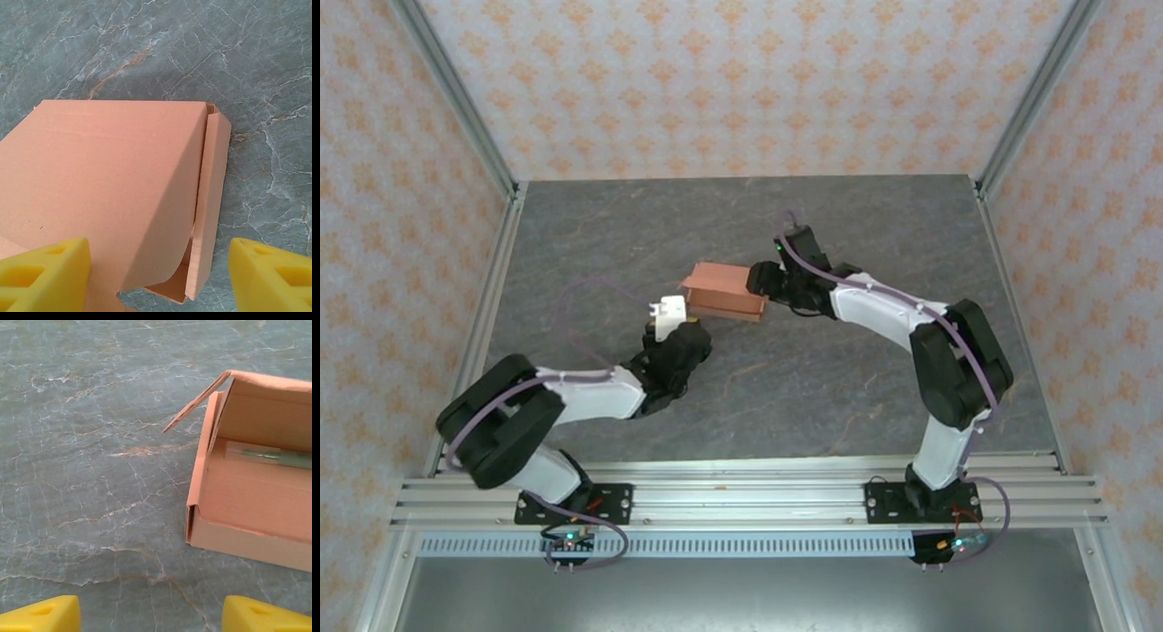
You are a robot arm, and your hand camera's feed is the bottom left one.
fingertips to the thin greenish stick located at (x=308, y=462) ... right: 113mm, then up: 5mm, then forward: 135mm
